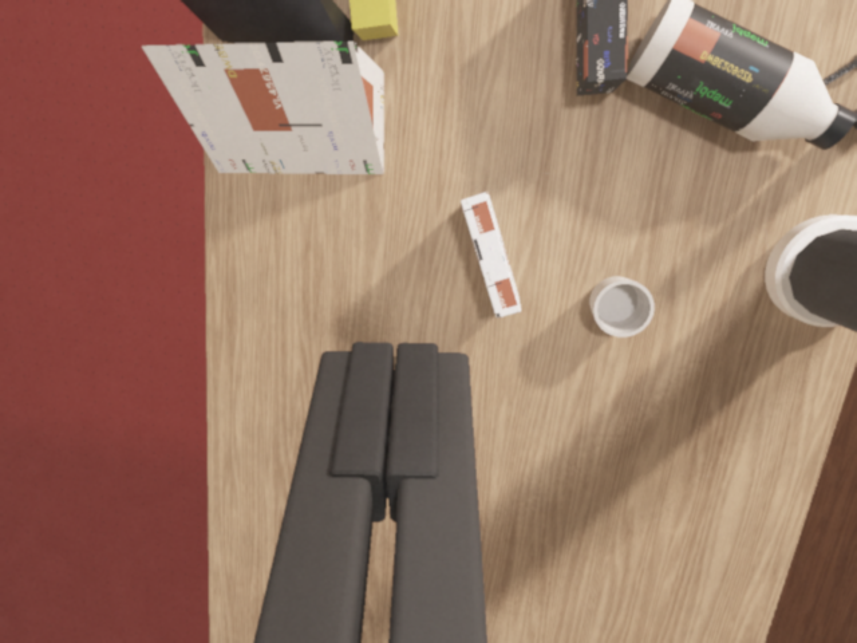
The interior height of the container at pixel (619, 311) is 0.034 m.
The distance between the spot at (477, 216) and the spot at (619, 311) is 0.166 m.
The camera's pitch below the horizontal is 74 deg.
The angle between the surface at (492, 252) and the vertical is 90 deg.
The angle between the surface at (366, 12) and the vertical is 90 deg.
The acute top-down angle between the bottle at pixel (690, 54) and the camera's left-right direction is 26 deg.
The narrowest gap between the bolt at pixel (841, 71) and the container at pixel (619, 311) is 0.199 m.
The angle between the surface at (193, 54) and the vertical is 42 deg.
